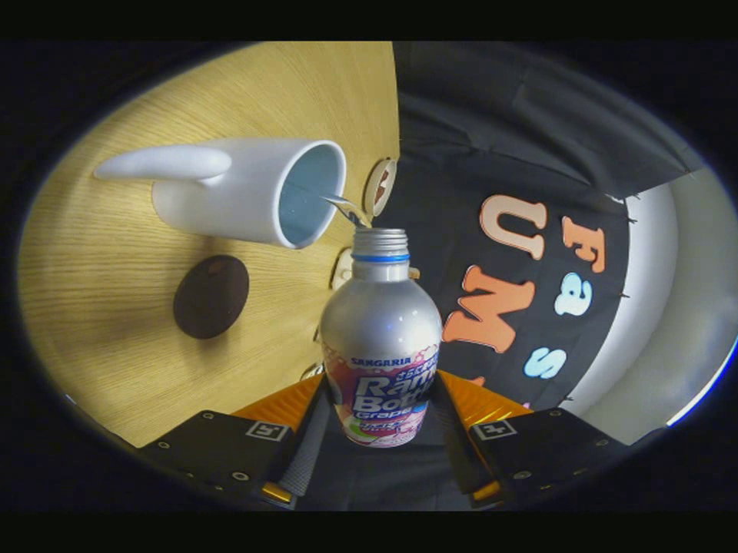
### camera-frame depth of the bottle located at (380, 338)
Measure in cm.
about 10.5 centimeters

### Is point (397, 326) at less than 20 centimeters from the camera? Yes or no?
yes

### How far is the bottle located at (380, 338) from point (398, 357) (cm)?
about 1.4 centimeters

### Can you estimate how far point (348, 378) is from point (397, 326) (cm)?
about 4.1 centimeters

